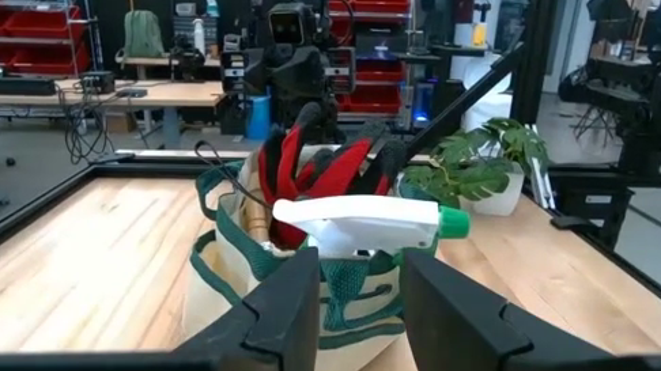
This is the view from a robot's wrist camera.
Does the hand's line of travel pass the spray bottle at (358,222) at a distance of 0.01 m or less? Return a boolean.
false

Compute the distance along the gripper's forward axis from the finger tips to the spray bottle at (358,222). Give it in meters.
0.094 m

